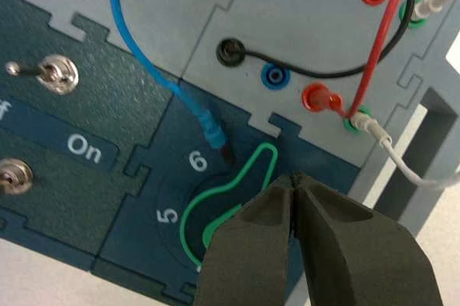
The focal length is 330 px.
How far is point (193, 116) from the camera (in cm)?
15.5
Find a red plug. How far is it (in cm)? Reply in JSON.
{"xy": [318, 99], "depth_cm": 15.0}
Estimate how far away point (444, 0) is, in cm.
12.9
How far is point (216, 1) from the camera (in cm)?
14.8
